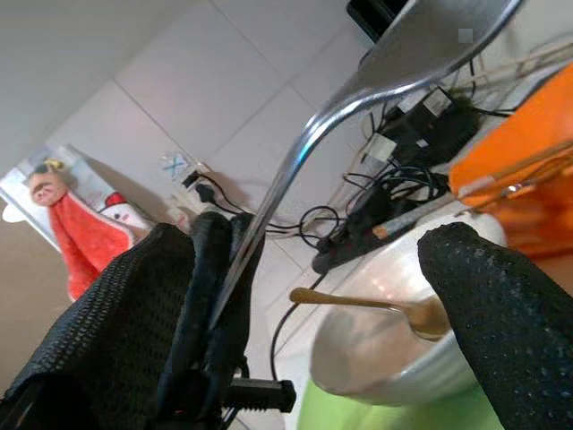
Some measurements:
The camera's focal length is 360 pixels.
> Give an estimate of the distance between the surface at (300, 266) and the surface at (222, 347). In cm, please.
73.9
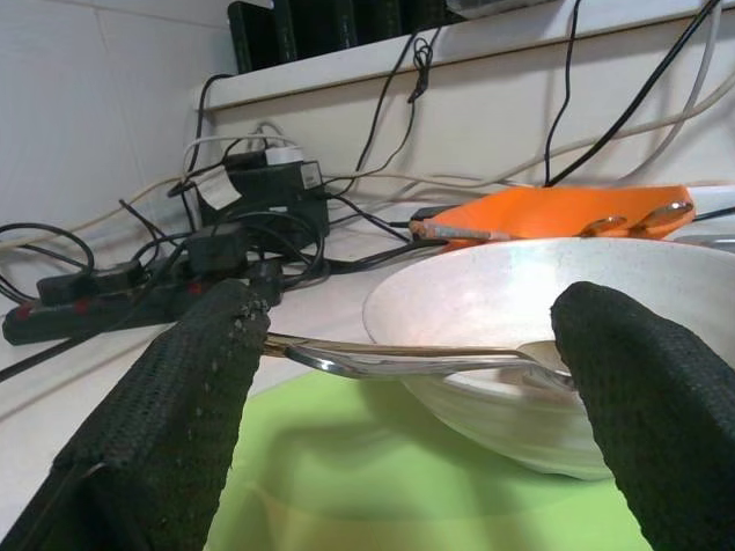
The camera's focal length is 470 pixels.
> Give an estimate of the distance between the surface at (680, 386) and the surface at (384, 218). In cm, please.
59.6
